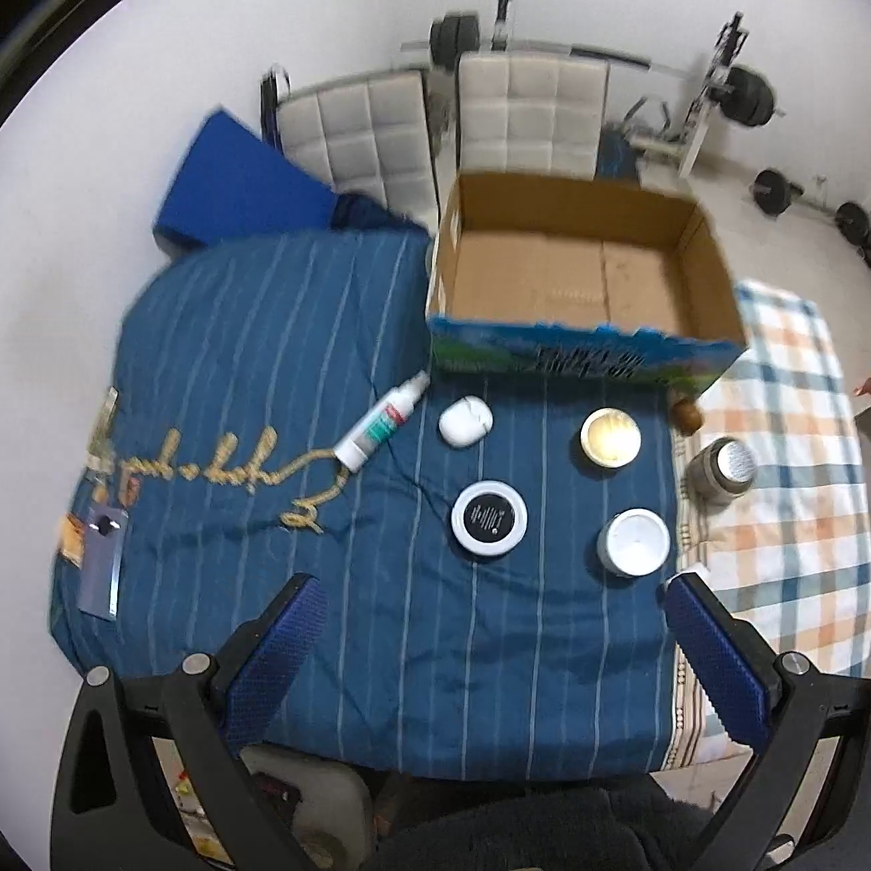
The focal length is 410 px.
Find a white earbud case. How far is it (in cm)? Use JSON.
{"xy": [466, 421], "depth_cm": 42.5}
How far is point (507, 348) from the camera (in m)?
0.400
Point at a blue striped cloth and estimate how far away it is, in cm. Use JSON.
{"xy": [258, 376], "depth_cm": 44.5}
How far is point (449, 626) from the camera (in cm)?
37.7
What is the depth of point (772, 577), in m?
0.392
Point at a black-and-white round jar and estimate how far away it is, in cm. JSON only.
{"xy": [490, 518], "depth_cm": 39.4}
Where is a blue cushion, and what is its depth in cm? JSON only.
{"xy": [238, 181], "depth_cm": 55.1}
